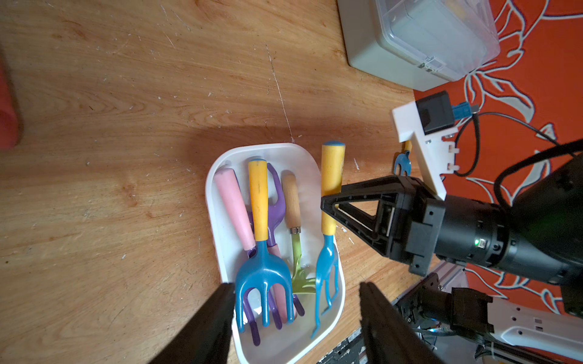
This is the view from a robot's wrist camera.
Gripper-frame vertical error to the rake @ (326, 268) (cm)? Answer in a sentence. The up/down offset of the rake @ (326, 268) from the tool axis, in the gripper's frame, is 12.5 cm down.
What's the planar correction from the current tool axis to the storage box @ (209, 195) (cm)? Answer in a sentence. The sideways and vertical offset from the gripper's axis to the storage box @ (209, 195) is 8.9 cm left and 2.6 cm down.
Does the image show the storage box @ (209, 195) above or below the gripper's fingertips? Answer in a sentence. The storage box @ (209, 195) appears above the gripper's fingertips in the image.
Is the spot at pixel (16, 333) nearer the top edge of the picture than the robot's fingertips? No.
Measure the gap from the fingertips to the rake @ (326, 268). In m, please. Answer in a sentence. Right now, the rake @ (326, 268) is 0.177 m from the gripper tips.
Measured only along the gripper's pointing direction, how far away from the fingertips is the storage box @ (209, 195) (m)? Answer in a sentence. The fingertips would come level with the storage box @ (209, 195) after a forward move of 0.121 m.
